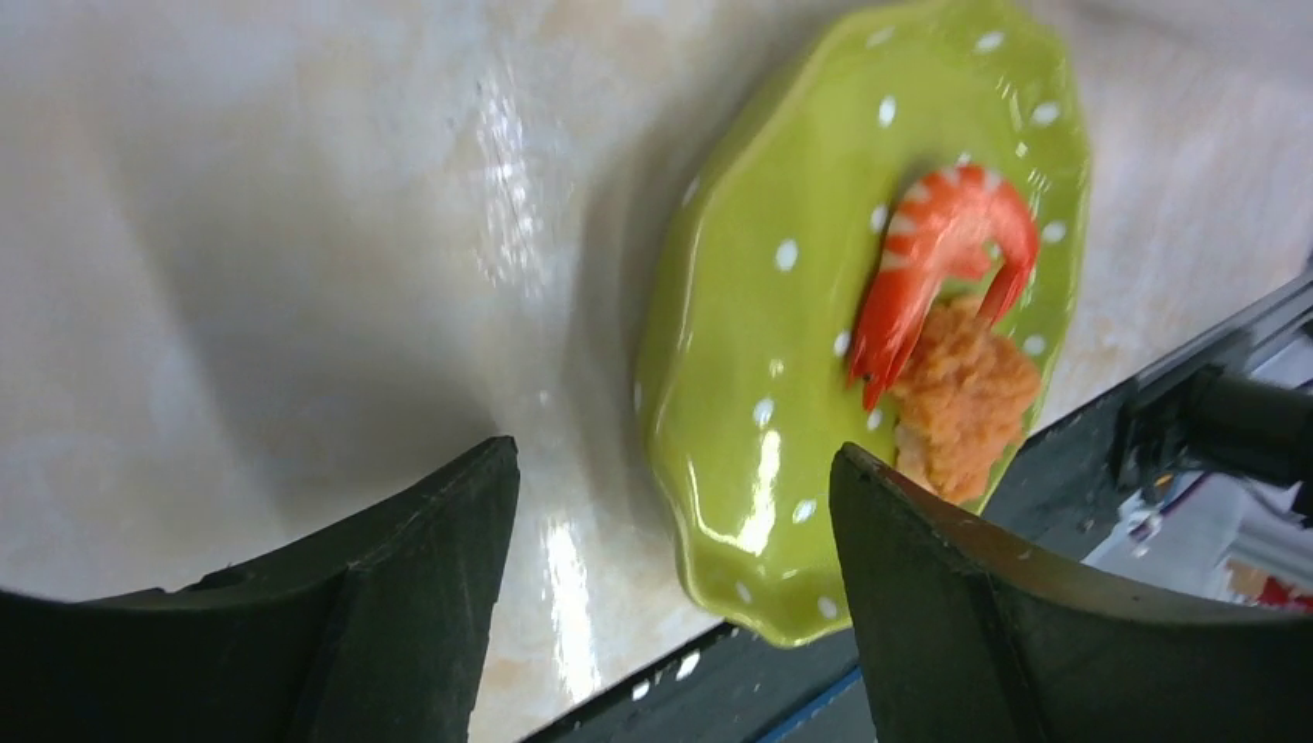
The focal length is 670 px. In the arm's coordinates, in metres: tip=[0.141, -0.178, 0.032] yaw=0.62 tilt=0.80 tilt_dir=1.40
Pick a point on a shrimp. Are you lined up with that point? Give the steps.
Shrimp: at (963, 208)
Where the gripper would land if lowered vertically: (641, 441)
Gap right in the image ≈ 0.099 m
Gap up in the image ≈ 0.050 m
Image right, in the arm's axes = (cos(yaw), sin(yaw)) = (cos(0.62), sin(0.62)) = (0.814, 0.581)
Image up, in the arm's axes = (-sin(yaw), cos(yaw)) = (-0.581, 0.814)
Move = gap right × image right + gap up × image up = 0.099 × (0.814, 0.581) + 0.050 × (-0.581, 0.814) = (0.052, 0.098) m
Goal = tip + move = (0.141, -0.178) + (0.052, 0.098) = (0.193, -0.080) m
Length of the move = √(0.052² + 0.098²) = 0.111 m
Lined up (within 0.02 m)? 0.111 ≥ 0.02, so no
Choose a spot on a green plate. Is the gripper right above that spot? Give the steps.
Green plate: at (932, 84)
Where the gripper would land if lowered vertically: (641, 441)
Gap right in the image ≈ 0.100 m
Gap up in the image ≈ 0.082 m
Image right, in the arm's axes = (cos(yaw), sin(yaw)) = (cos(0.62), sin(0.62)) = (0.814, 0.581)
Image up, in the arm's axes = (-sin(yaw), cos(yaw)) = (-0.581, 0.814)
Move = gap right × image right + gap up × image up = 0.100 × (0.814, 0.581) + 0.082 × (-0.581, 0.814) = (0.034, 0.125) m
Goal = tip + move = (0.141, -0.178) + (0.034, 0.125) = (0.175, -0.053) m
Length of the move = √(0.034² + 0.125²) = 0.130 m
Lined up (within 0.02 m)? 0.130 ≥ 0.02, so no
